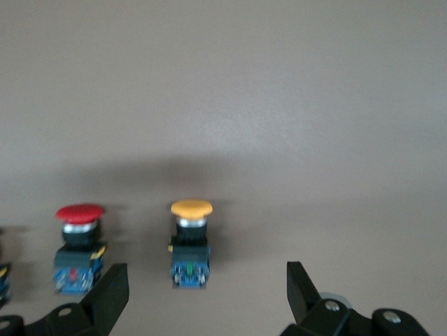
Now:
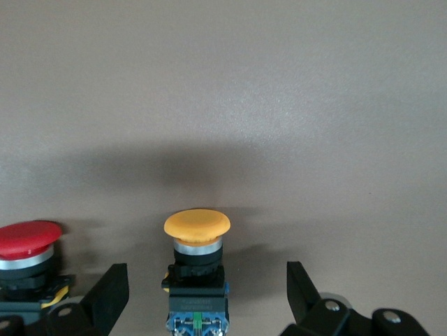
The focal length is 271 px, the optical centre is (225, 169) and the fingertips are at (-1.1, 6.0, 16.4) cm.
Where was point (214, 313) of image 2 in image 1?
[200, 263]
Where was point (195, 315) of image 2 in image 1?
[188, 264]
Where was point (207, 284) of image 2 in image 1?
[196, 244]
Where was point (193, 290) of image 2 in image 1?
[187, 248]
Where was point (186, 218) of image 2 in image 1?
[185, 204]
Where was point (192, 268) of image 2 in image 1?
[187, 235]
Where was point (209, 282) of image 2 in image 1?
[198, 243]
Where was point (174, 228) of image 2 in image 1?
[177, 210]
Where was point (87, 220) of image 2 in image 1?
[118, 205]
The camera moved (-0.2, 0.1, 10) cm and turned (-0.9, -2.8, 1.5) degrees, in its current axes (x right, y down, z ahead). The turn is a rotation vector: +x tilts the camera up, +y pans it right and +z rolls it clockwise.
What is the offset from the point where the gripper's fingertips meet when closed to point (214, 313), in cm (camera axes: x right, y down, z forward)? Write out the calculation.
Same point in image 1: (200, 263)
Lens distortion: small
Without the rotation = (200, 263) rotated by (0.9, 2.8, -1.5) degrees = (216, 258)
Parallax in y = 258 - 313 = -55 px
Pixels from centre = 258 - 169 = 89 px
Depth = (focal length × move down - pixels from centre × move ahead) / parallax = (271 × 0.1 - 89 × 10) / (-55) = (27.1 - 890) / (-55) = -862.9 / (-55) = 15.7 cm
Right of the camera ≈ -0.6 cm
Down from the camera ≈ 8.5 cm
From the fingertips = (right, down, depth) - fingertips = (-0.6, 8.5, 15.7) - (-1.1, 6.0, 16.4) = (0.5, 2.5, -0.7) cm
Between the fingers? no
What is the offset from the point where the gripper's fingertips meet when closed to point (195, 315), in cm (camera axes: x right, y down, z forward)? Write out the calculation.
Same point in image 1: (188, 264)
Lens distortion: small
Without the rotation = (188, 264) rotated by (0.9, 2.8, -1.5) degrees = (204, 260)
Parallax in y = 260 - 315 = -55 px
Pixels from centre = 260 - 169 = 91 px
Depth = (focal length × move down - pixels from centre × move ahead) / parallax = (271 × 0.1 - 91 × 10) / (-55) = (27.1 - 910) / (-55) = -882.9 / (-55) = 16.1 cm
Right of the camera = (x - centre x) × depth / focal length = (195 - 225) × 16.1 / 271 = -1.8 cm
Down from the camera = (y - centre y) × depth / focal length = (315 - 169) × 16.1 / 271 = 8.7 cm
From the fingertips = (right, down, depth) - fingertips = (-1.8, 8.7, 16.1) - (-1.1, 6.0, 16.4) = (-0.7, 2.7, -0.3) cm
Between the fingers? no
